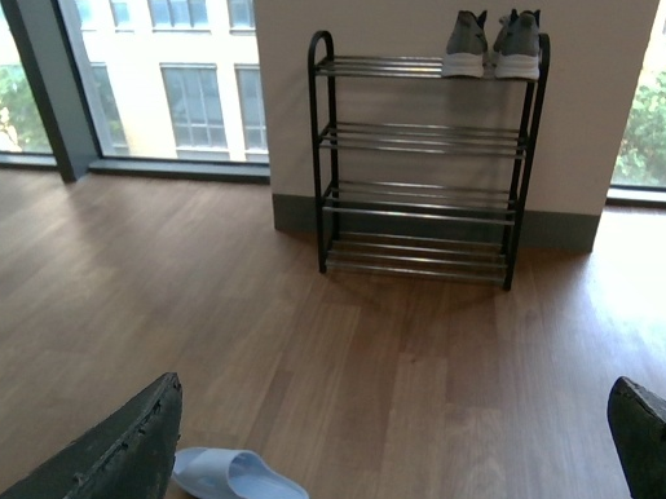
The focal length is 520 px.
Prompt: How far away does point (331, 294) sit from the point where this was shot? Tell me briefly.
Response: Point (331, 294) has a depth from the camera of 1.150 m.

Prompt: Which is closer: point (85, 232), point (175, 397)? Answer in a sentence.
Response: Of point (175, 397) and point (85, 232), the one nearer the lens is point (175, 397).

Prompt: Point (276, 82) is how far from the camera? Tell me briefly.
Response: By my estimate, point (276, 82) is 1.269 m from the camera.

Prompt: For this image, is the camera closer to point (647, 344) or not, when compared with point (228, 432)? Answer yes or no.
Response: no

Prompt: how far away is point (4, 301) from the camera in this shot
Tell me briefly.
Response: The range from the camera to point (4, 301) is 1.146 m.

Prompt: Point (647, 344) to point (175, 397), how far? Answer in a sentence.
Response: A string stretched from point (647, 344) to point (175, 397) would measure 1.112 m.

